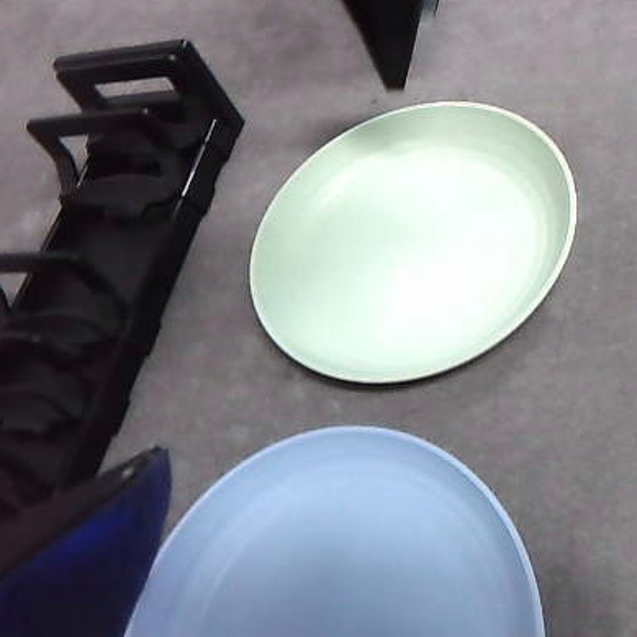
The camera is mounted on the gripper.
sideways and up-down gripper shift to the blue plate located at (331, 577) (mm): left 44 and down 172
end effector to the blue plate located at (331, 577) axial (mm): 179
